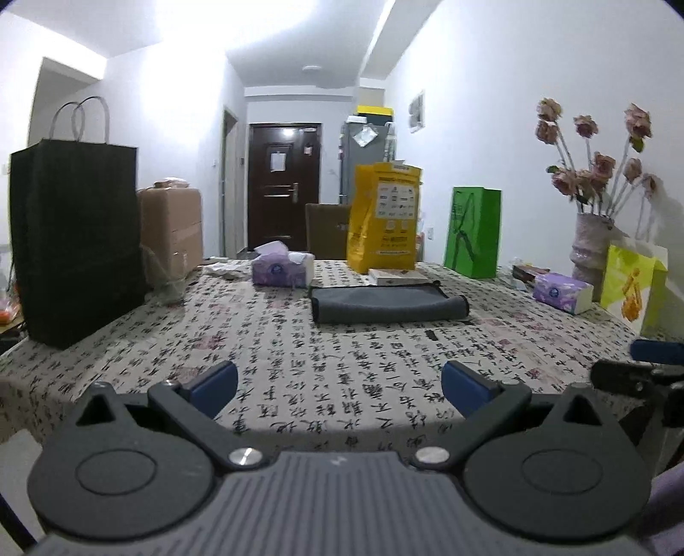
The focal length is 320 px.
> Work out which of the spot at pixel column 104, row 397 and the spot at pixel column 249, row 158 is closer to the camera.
The spot at pixel column 104, row 397
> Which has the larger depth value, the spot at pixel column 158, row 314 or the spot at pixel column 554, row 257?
The spot at pixel column 554, row 257
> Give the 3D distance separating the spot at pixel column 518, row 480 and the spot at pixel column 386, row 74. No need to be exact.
About 4.16 metres
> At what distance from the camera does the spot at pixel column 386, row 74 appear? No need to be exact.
About 3.25 metres
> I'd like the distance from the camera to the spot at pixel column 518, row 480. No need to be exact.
About 0.05 metres
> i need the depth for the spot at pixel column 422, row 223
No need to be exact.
About 2.47 metres
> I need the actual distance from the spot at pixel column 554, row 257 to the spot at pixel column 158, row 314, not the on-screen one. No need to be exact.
About 1.21 metres
